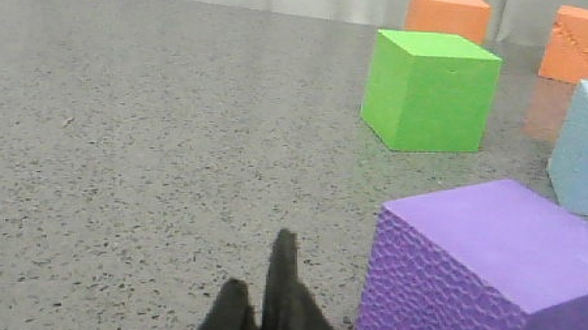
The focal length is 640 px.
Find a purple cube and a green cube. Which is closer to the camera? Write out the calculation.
Purple cube: at (498, 309), depth ≈ 16.8 cm
Green cube: at (429, 90), depth ≈ 38.7 cm
Compare the depths: 16.8 < 38.7
Closer: purple cube
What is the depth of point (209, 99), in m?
0.45
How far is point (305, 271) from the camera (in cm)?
26.8
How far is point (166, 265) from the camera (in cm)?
26.0
